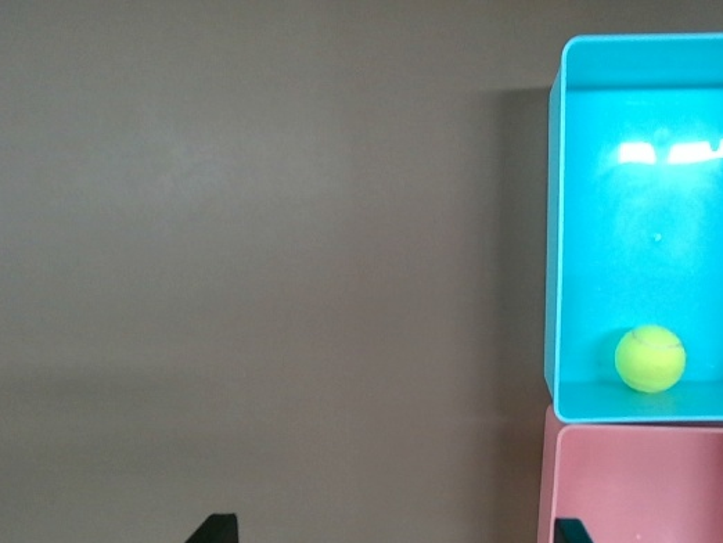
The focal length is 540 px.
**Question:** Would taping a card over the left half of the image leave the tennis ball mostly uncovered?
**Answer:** yes

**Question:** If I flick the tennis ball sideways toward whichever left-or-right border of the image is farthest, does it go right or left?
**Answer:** left

